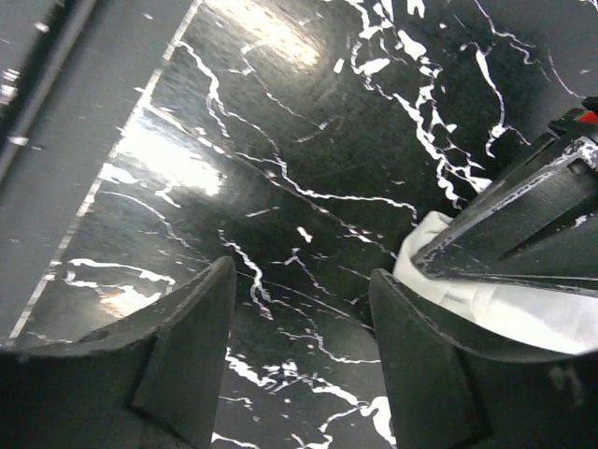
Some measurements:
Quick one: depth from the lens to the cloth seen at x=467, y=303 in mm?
About 182 millimetres.
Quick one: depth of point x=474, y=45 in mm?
About 172 millimetres.
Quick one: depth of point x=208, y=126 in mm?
About 159 millimetres.
